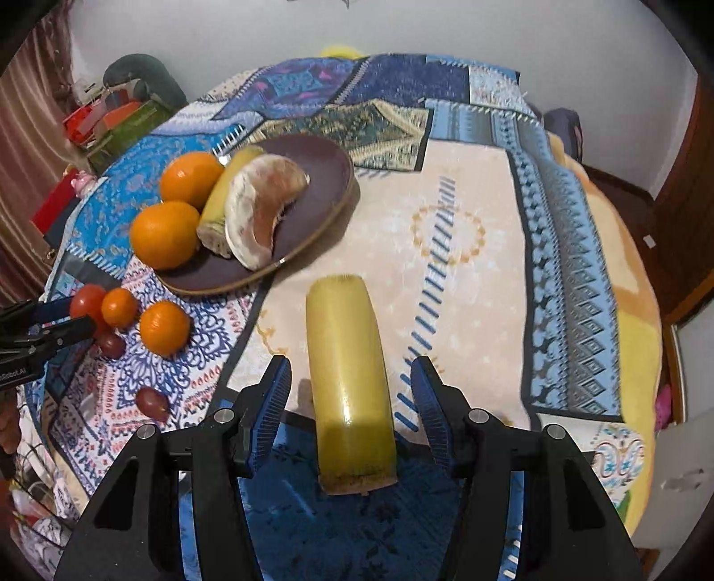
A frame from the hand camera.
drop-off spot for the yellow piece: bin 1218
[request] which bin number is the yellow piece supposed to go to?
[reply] bin 1218
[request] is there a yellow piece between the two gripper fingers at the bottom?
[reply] yes, a yellow piece is sitting between them.
[request] Next, the distance between the pale peeled segment seen at (263, 209) and the brown plate seen at (326, 179). Measure in cm. Reply in plain English.
[reply] About 6.2cm apart.
[request] distance from camera to the brown plate seen at (326, 179) (cm)? Reply in plain English.
[reply] 20.9cm.
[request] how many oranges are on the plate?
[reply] there are two oranges on the plate.
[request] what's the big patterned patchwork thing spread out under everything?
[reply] a patchwork tablecloth
